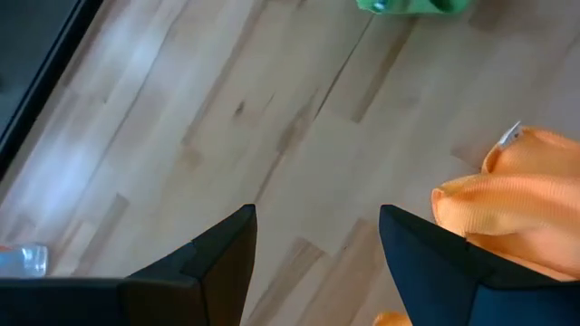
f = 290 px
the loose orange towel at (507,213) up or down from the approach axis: Down
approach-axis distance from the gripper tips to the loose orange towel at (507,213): 9.9 centimeters
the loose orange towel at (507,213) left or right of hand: Right
